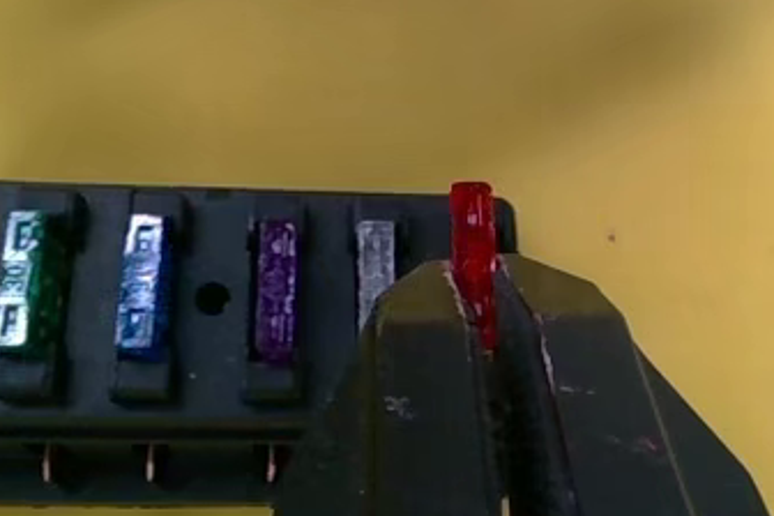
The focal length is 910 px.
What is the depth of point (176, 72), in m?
0.17
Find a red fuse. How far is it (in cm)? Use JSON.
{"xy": [473, 213], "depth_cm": 10.4}
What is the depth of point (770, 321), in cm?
16.3
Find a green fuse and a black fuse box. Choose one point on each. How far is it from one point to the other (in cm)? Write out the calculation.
Green fuse: pixel (33, 259), depth ≈ 12.1 cm
Black fuse box: pixel (74, 427), depth ≈ 12.1 cm
Difference across the image ≈ 2.3 cm
Depth difference = 12.1 - 12.1 = 0.0 cm
Straight-line distance = sqrt(difference across the image^2 + depth difference^2) = sqrt(2.3^2 + 0.0^2) = 2.3 cm
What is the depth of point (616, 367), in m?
0.07
